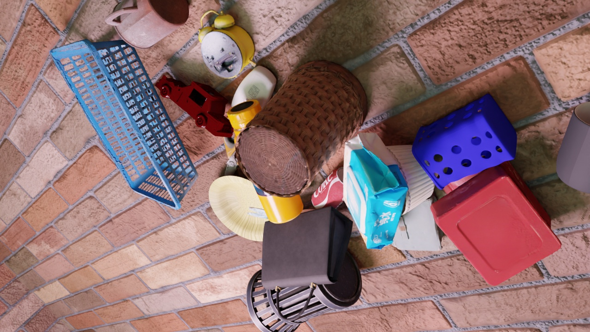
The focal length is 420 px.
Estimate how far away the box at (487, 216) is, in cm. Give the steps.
Endpoints: (465, 181), (526, 268)
Real size ≈ 16.3 cm
Apparent size = √((526 − 465)² + (268 − 181)²) = 106 px
Distance = focal length × real size / apparent size = 420 × 16.3 / 106 = 64.6 cm
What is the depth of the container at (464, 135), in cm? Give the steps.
Endpoints: (421, 166), (509, 121)
Real size ≈ 14.5 cm
Apparent size = √((509 − 421)² + (166 − 121)²) = 99 px
Distance = focal length × real size / apparent size = 420 × 14.5 / 99 = 61.5 cm
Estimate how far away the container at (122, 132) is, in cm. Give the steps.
Endpoints: (79, 40), (179, 208)
Real size ≈ 41.2 cm
Apparent size = √((179 − 79)² + (208 − 40)²) = 196 px
Distance = focal length × real size / apparent size = 420 × 41.2 / 196 = 88.3 cm
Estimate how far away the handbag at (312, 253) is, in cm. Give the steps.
Endpoints: (262, 246), (347, 246)
Real size ≈ 16.2 cm
Apparent size = 347 − 262 = 85 px
Distance = focal length × real size / apparent size = 420 × 16.2 / 85 = 80.0 cm
